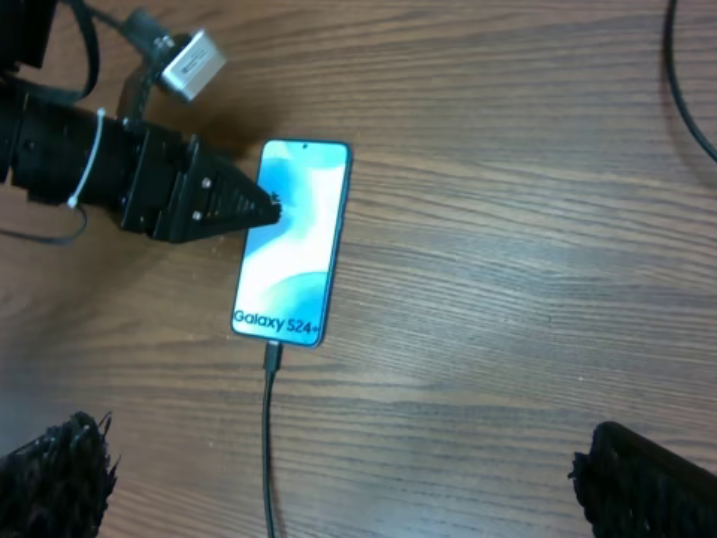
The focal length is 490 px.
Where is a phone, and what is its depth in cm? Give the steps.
Pixel: (281, 301)
Endpoints: (275, 339), (308, 140)
Span in the image = √((308 - 275)² + (339 - 140)²) = 202 px
True span ≈ 15.8 cm
Distance = focal length · true span / span in the image = 490 · 15.8 / 202 = 38.3 cm
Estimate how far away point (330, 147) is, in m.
0.38
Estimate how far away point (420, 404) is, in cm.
34.8
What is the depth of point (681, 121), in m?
0.33
